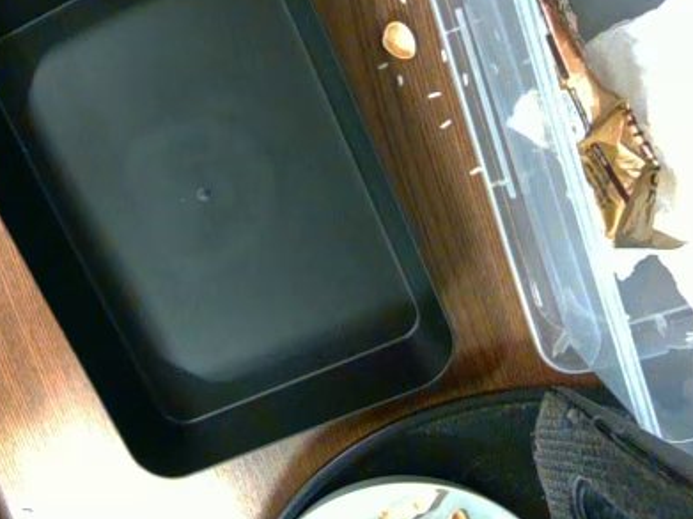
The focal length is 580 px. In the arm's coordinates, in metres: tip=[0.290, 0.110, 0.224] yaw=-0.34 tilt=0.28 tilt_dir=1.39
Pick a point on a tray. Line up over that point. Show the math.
Tray: pixel (137, 77)
Going straight down, the gripper lands at: (279, 205)
Gap right in the image ~ -0.078 m
Gap up in the image ~ 0.070 m
Image right, in the arm's axes = (cos(yaw), sin(yaw)) = (cos(-0.34), sin(-0.34)) = (0.943, -0.333)
Image up, in the arm's axes = (-sin(yaw), cos(yaw)) = (0.333, 0.943)
Move = gap right * image right + gap up * image up = -0.078 * (0.943, -0.333) + 0.070 * (0.333, 0.943) = (-0.050, 0.092) m
Target = tip + move = (0.290, 0.110) + (-0.050, 0.092) = (0.240, 0.202) m
Length of the move = sqrt((-0.050)**2 + 0.092**2) = 0.105 m
Lined up before moving (within 0.02 m)? 0.105 >= 0.02, so no
